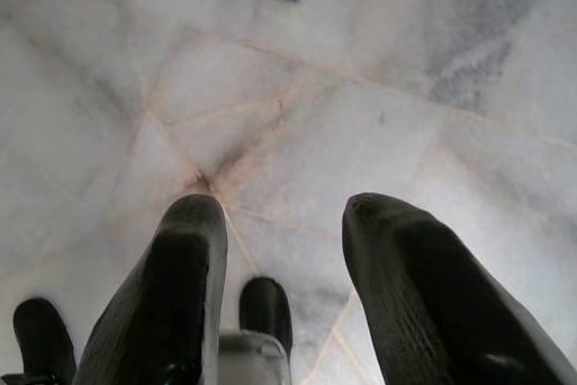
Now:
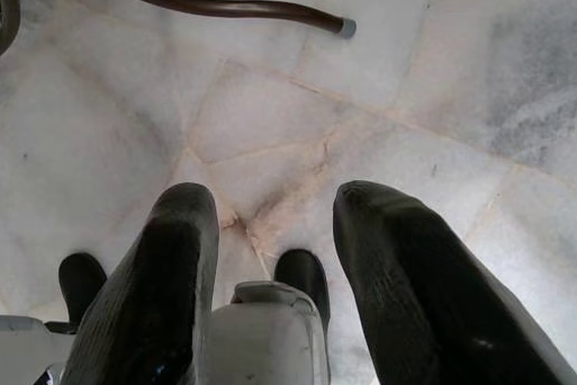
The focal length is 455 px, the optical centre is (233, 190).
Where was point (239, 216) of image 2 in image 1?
[202, 174]
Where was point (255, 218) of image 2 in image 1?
[218, 175]
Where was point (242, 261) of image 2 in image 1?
hidden
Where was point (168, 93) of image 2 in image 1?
[127, 61]
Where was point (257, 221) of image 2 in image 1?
[219, 177]
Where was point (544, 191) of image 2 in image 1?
[480, 132]
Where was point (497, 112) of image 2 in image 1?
[435, 62]
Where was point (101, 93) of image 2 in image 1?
[61, 65]
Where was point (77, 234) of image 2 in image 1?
[42, 204]
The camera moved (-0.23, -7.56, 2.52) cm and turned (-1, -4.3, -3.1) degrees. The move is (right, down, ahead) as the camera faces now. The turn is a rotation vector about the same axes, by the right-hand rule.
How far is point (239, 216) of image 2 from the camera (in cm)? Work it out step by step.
Same point in image 1: (202, 174)
Lens distortion: small
With the camera's turn undone = (202, 174) rotated by (1, 4.3, 3.1) degrees = (237, 165)
Shift in y = 165 - 216 = -51 px
Pixels from centre = 165 - 190 = -25 px
Depth = (focal length × move down - pixels from centre × move ahead) / shift = (455 × (-7.56) - (-25) × 2.52) / (-51) = (-3439.8 - (-63)) / (-51) = -3376.8 / (-51) = 66.2 cm
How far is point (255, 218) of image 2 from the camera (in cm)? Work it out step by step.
Same point in image 1: (218, 175)
Lens distortion: small
With the camera's turn undone = (218, 175) rotated by (1, 4.3, 3.1) degrees = (253, 167)
Shift in y = 167 - 218 = -51 px
Pixels from centre = 167 - 190 = -23 px
Depth = (focal length × move down - pixels from centre × move ahead) / shift = (455 × (-7.56) - (-23) × 2.52) / (-51) = (-3439.8 - (-57.96)) / (-51) = -3381.84 / (-51) = 66.3 cm
